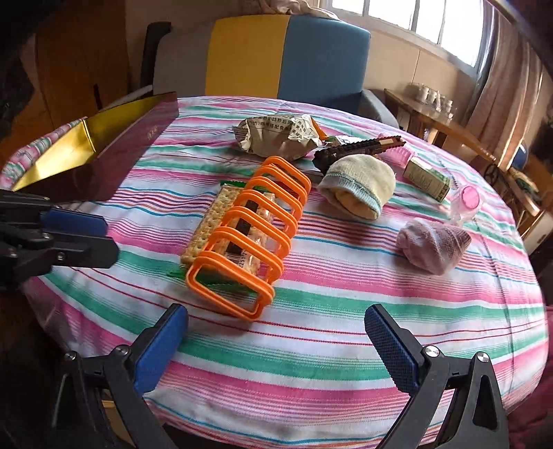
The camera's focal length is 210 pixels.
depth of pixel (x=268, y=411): 91mm
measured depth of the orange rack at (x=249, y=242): 118mm
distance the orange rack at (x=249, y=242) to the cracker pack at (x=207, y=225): 45mm
